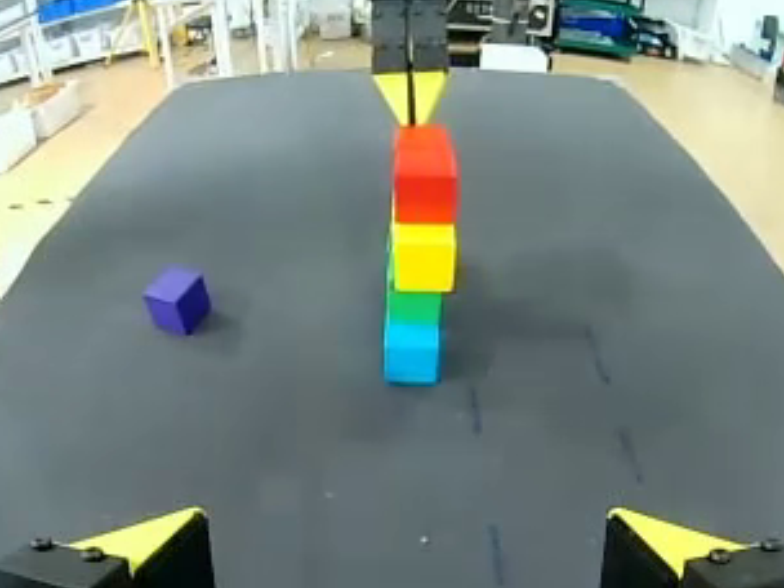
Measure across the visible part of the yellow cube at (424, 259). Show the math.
Actual span ≈ 3.4 cm
Endpoints: (424, 225), (424, 292)
Span in pixels = 292 - 225 = 67 px
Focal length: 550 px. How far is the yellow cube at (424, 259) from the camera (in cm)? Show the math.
Depth = focal length * actual span / span in pixels = 550 * 3.4 / 67 = 27.9 cm
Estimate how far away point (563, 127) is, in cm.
60.1
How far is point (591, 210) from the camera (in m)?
0.462
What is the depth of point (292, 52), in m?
2.743
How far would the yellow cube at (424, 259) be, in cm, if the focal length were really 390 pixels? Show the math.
Depth = focal length * actual span / span in pixels = 390 * 3.4 / 67 = 19.8 cm
